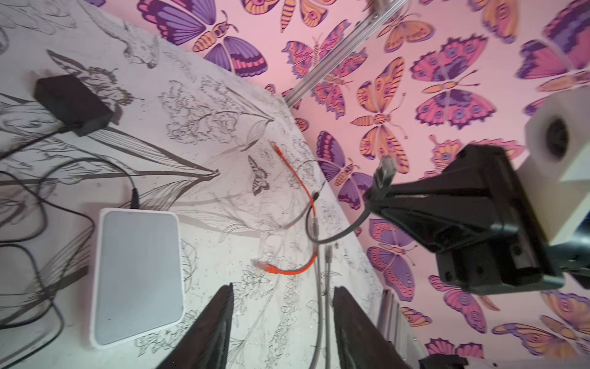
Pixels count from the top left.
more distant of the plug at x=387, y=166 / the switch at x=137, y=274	The switch
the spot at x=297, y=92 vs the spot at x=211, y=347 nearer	The spot at x=211, y=347
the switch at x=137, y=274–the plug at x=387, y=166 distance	22 cm
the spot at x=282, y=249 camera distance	38 cm
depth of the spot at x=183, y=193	28 cm
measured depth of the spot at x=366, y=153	70 cm
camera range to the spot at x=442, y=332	63 cm
